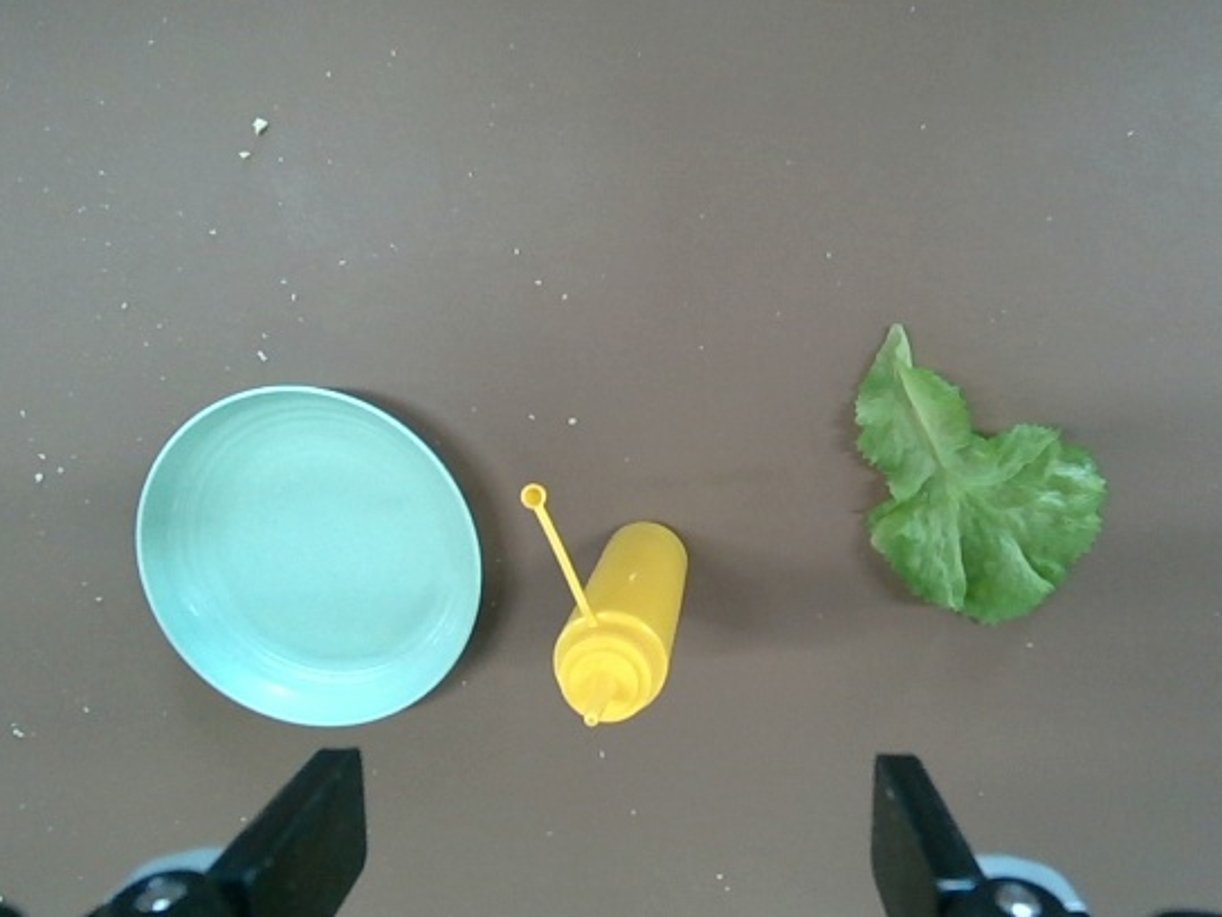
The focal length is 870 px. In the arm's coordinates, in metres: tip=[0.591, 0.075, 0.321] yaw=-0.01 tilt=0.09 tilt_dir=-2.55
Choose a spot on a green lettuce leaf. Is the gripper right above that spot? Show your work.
Green lettuce leaf: at (985, 522)
Going straight down, the gripper lands at: (704, 467)
Error right in the picture ≈ 0.152 m
Error up in the picture ≈ -0.028 m
Picture right, in the arm's axes = (cos(yaw), sin(yaw)) = (cos(-0.01), sin(-0.01)) = (1.000, -0.010)
Picture up, in the arm's axes = (-sin(yaw), cos(yaw)) = (0.010, 1.000)
Move = error right × picture right + error up × picture up = 0.152 × (1.000, -0.010) + (-0.028) × (0.010, 1.000) = (0.152, -0.030) m
Goal = tip + move = (0.591, 0.075) + (0.152, -0.030) = (0.743, 0.045) m
Distance to move = √(0.152² + (-0.030)²) = 0.155 m
Lined up (within 0.02 m)? 0.155 ≥ 0.02, so no
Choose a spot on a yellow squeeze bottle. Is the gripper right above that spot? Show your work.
Yellow squeeze bottle: at (616, 643)
Going straight down, the gripper lands at: (704, 467)
Error right in the picture ≈ -0.029 m
Error up in the picture ≈ -0.045 m
Picture right, in the arm's axes = (cos(yaw), sin(yaw)) = (cos(-0.01), sin(-0.01)) = (1.000, -0.010)
Picture up, in the arm's axes = (-sin(yaw), cos(yaw)) = (0.010, 1.000)
Move = error right × picture right + error up × picture up = -0.029 × (1.000, -0.010) + (-0.045) × (0.010, 1.000) = (-0.029, -0.045) m
Goal = tip + move = (0.591, 0.075) + (-0.029, -0.045) = (0.562, 0.030) m
Distance to move = √((-0.029)² + (-0.045)²) = 0.054 m
Lined up (within 0.02 m)? 0.054 ≥ 0.02, so no
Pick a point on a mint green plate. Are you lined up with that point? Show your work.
Mint green plate: at (306, 542)
Going straight down, the gripper lands at: (704, 467)
Error right in the picture ≈ -0.230 m
Error up in the picture ≈ -0.044 m
Picture right, in the arm's axes = (cos(yaw), sin(yaw)) = (cos(-0.01), sin(-0.01)) = (1.000, -0.010)
Picture up, in the arm's axes = (-sin(yaw), cos(yaw)) = (0.010, 1.000)
Move = error right × picture right + error up × picture up = -0.230 × (1.000, -0.010) + (-0.044) × (0.010, 1.000) = (-0.230, -0.042) m
Goal = tip + move = (0.591, 0.075) + (-0.230, -0.042) = (0.361, 0.033) m
Distance to move = √((-0.230)² + (-0.042)²) = 0.234 m
Lined up (within 0.02 m)? 0.234 ≥ 0.02, so no
